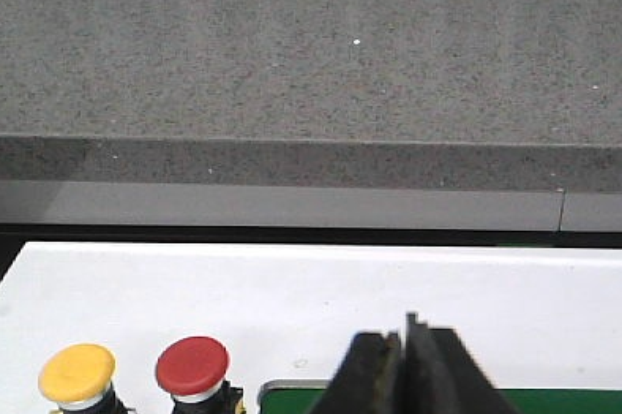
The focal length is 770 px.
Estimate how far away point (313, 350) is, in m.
0.518
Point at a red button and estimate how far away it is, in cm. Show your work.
Position in the image: (193, 364)
Endpoints: (157, 366), (228, 366)
Size in pixels = 228 - 157 = 71 px
Real size ≈ 3.8 cm
Depth = focal length · real size / size in pixels = 770 · 3.8 / 71 = 41.2 cm
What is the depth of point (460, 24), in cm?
67.7
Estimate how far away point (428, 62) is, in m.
0.624
